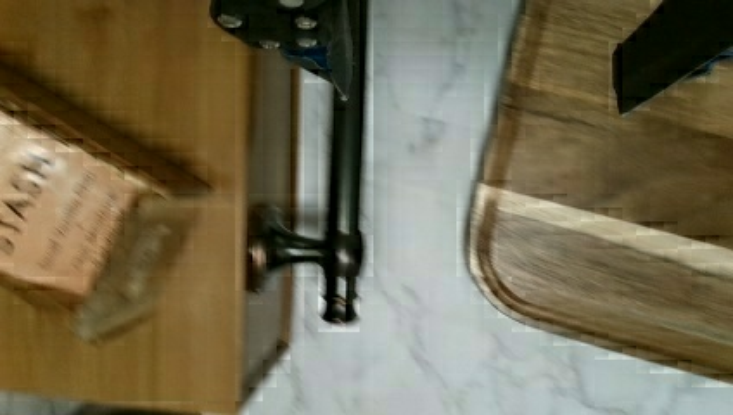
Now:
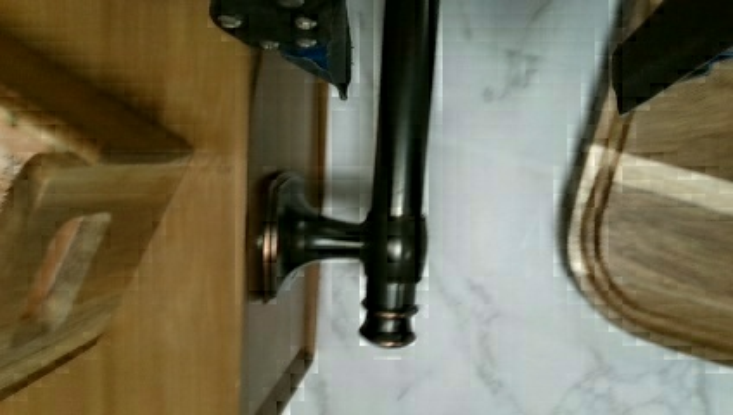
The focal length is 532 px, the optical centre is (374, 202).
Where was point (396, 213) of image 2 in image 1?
[342, 231]
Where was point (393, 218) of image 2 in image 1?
[339, 234]
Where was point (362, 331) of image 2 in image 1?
[322, 316]
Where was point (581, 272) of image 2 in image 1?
[479, 275]
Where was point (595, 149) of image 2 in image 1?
[482, 186]
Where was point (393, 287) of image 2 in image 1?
[342, 281]
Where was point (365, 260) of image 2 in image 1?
[323, 265]
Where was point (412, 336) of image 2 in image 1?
[357, 317]
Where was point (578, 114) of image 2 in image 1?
[471, 162]
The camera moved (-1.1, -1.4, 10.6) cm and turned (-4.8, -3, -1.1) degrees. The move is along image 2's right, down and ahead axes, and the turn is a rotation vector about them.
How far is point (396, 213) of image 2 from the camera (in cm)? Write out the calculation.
In image 1: (342, 231)
Lens distortion: small
With the camera's turn undone = (342, 231) rotated by (4.8, 3, 1.1) degrees = (370, 186)
Parallax in y = 186 - 213 = -27 px
Pixels from centre = 186 - 202 = -16 px
Depth = (focal length · move down - pixels from centre · move ahead) / parallax = (532 · (-1.4) - (-16) · 10.6) / (-27) = (-744.8 - (-169.6)) / (-27) = -575.2 / (-27) = 21.3 cm
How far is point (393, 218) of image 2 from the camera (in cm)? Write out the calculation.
In image 1: (339, 234)
Lens distortion: small
With the camera's turn undone = (339, 234) rotated by (4.8, 3, 1.1) degrees = (367, 189)
Parallax in y = 189 - 218 = -29 px
Pixels from centre = 189 - 202 = -13 px
Depth = (focal length · move down - pixels from centre · move ahead) / parallax = (532 · (-1.4) - (-13) · 10.6) / (-29) = (-744.8 - (-137.8)) / (-29) = -607 / (-29) = 20.9 cm
